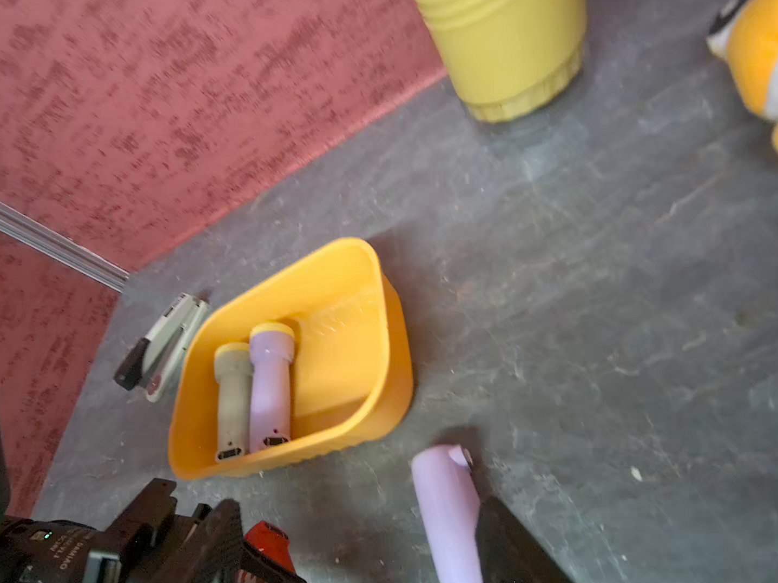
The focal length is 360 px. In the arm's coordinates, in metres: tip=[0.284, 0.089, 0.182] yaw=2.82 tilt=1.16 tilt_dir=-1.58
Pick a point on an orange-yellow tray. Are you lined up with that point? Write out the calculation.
Orange-yellow tray: at (348, 261)
Where the gripper would land if it went straight down: (527, 558)
Gap right in the image ≈ -0.089 m
Gap up in the image ≈ 0.216 m
Image right, in the arm's axes = (cos(yaw), sin(yaw)) = (cos(2.82), sin(2.82)) = (-0.949, 0.316)
Image up, in the arm's axes = (-sin(yaw), cos(yaw)) = (-0.316, -0.949)
Move = gap right · image right + gap up · image up = -0.089 · (-0.949, 0.316) + 0.216 · (-0.316, -0.949) = (0.016, -0.233) m
New position = tip + move = (0.284, 0.089) + (0.016, -0.233) = (0.300, -0.144) m
Length of the move = √(0.016² + (-0.233)²) = 0.234 m
Lined up (within 0.02 m)? 0.234 ≥ 0.02, so no
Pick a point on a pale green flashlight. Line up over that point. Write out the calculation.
Pale green flashlight: at (232, 391)
Where the gripper would land if it went straight down: (527, 558)
Gap right in the image ≈ -0.241 m
Gap up in the image ≈ 0.137 m
Image right, in the arm's axes = (cos(yaw), sin(yaw)) = (cos(2.82), sin(2.82)) = (-0.949, 0.316)
Image up, in the arm's axes = (-sin(yaw), cos(yaw)) = (-0.316, -0.949)
Move = gap right · image right + gap up · image up = -0.241 · (-0.949, 0.316) + 0.137 · (-0.316, -0.949) = (0.185, -0.206) m
New position = tip + move = (0.284, 0.089) + (0.185, -0.206) = (0.469, -0.117) m
Length of the move = √(0.185² + (-0.206)²) = 0.277 m
Lined up before the move (within 0.02 m)? 0.277 ≥ 0.02, so no
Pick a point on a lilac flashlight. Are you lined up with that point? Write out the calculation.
Lilac flashlight: at (271, 385)
Where the gripper would land if it went straight down: (527, 558)
Gap right in the image ≈ -0.189 m
Gap up in the image ≈ 0.132 m
Image right, in the arm's axes = (cos(yaw), sin(yaw)) = (cos(2.82), sin(2.82)) = (-0.949, 0.316)
Image up, in the arm's axes = (-sin(yaw), cos(yaw)) = (-0.316, -0.949)
Move = gap right · image right + gap up · image up = -0.189 · (-0.949, 0.316) + 0.132 · (-0.316, -0.949) = (0.138, -0.185) m
New position = tip + move = (0.284, 0.089) + (0.138, -0.185) = (0.422, -0.096) m
Length of the move = √(0.138² + (-0.185)²) = 0.231 m
Lined up (within 0.02 m)? 0.231 ≥ 0.02, so no
